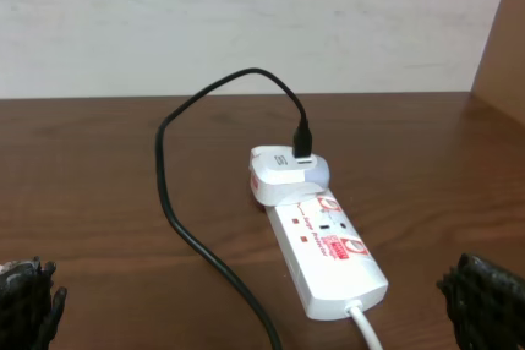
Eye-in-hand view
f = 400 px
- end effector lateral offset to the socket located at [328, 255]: Right: 6.5 centimetres
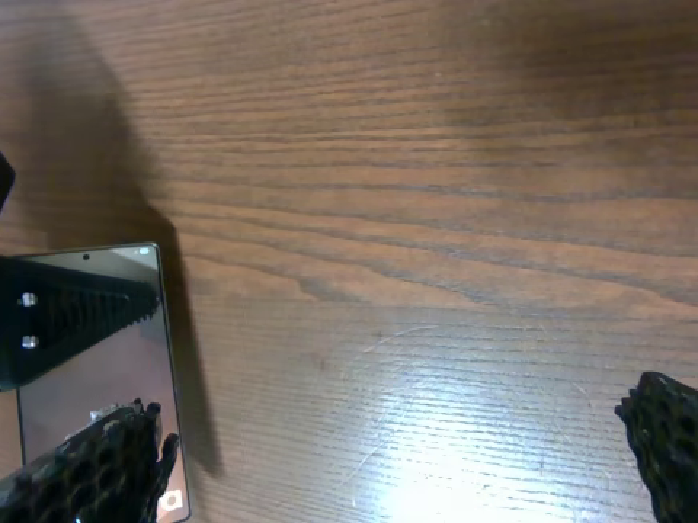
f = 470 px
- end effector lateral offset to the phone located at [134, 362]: Left: 14.7 centimetres
